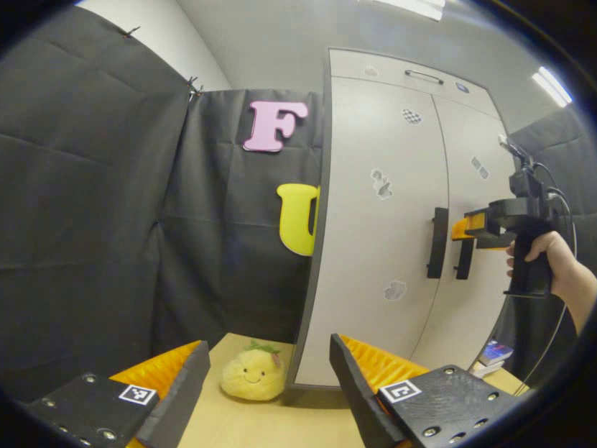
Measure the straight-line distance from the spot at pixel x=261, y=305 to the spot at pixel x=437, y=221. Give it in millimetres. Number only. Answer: 812
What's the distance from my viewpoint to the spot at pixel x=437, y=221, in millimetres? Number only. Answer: 429
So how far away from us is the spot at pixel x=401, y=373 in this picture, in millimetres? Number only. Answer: 93
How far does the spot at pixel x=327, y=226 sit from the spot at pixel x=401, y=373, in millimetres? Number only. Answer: 378
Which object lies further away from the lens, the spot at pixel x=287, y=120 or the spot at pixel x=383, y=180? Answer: spot at pixel x=287, y=120
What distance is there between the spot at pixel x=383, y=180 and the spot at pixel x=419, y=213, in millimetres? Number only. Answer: 113
